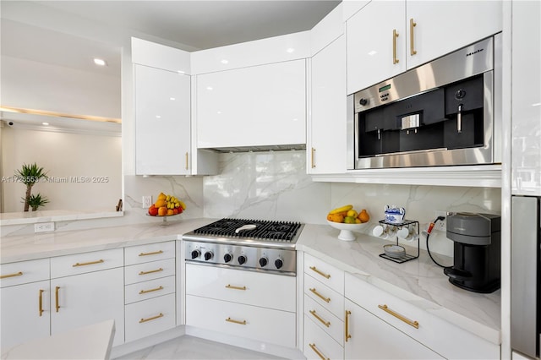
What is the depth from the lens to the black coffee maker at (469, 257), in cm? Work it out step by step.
Opposite edges: (472, 213), (472, 291)
Actual span across the view ≈ 30.0 cm
Apparent span = 291 - 213 = 78 px
Focal length ≈ 230 px
Depth = focal length · actual span / apparent span = 230 · 30.0 / 78 = 88.5 cm
